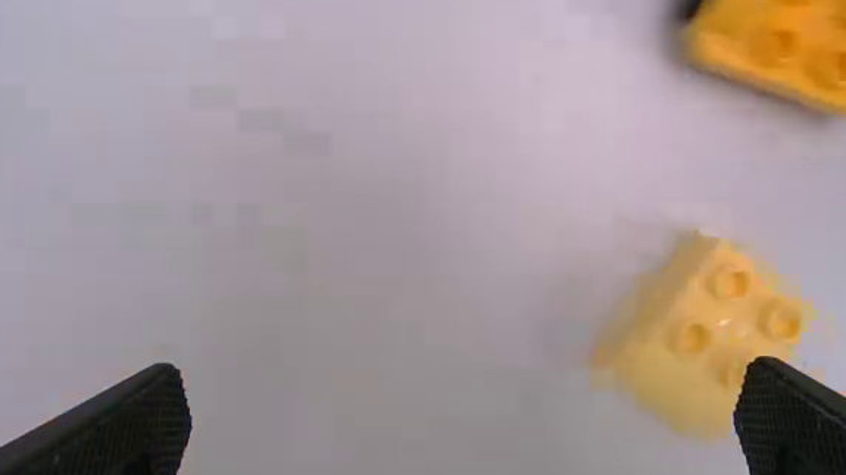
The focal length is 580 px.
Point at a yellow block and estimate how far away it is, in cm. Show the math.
Position in the image: (711, 312)
Endpoints: (648, 408), (758, 266)
Apparent size = √((758 − 648)² + (408 − 266)²) = 180 px
Physical size ≈ 4.6 cm
Distance from the camera = focal length × physical size ÷ apparent size = 580 × 4.6 ÷ 180 = 14.8 cm
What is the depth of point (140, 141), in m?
0.16
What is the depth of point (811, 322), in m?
0.16
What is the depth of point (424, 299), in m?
0.16
